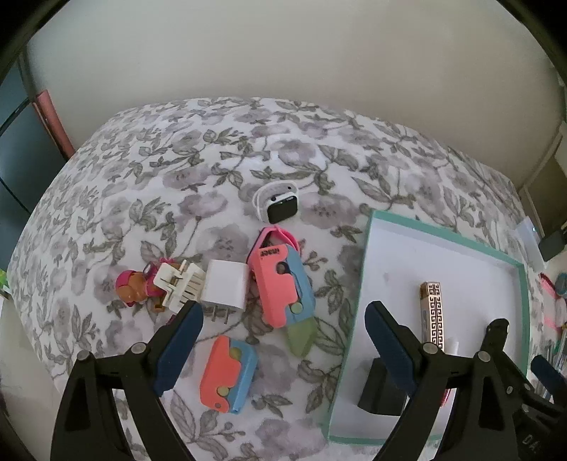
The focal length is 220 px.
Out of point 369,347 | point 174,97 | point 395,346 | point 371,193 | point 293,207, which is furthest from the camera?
point 174,97

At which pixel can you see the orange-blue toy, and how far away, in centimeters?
(229, 374), 15.3 centimeters

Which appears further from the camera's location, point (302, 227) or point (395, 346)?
point (302, 227)

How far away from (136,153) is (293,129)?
0.317m

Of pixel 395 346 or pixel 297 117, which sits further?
pixel 297 117

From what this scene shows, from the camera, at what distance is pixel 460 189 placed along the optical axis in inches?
10.79

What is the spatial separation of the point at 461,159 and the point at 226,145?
0.469m

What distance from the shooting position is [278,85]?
0.402 m

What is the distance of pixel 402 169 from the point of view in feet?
0.894

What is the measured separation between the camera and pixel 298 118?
0.360 m

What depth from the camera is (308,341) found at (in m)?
0.177

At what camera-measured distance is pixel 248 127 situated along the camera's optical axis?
34.9cm

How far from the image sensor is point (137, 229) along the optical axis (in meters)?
0.247

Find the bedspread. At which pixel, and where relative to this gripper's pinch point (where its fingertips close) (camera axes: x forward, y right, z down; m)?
(170, 170), offset (0.169, -0.178, -0.150)

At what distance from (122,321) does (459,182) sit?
0.544 meters

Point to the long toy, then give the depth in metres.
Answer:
(284,284), 0.179 metres

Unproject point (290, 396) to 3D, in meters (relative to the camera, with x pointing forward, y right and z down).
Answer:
(0.159, 0.007, 0.135)

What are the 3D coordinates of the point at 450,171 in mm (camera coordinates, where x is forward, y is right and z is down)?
(296, 309, -133)

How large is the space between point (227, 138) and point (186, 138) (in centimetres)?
8.7

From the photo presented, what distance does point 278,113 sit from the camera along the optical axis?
1.216ft
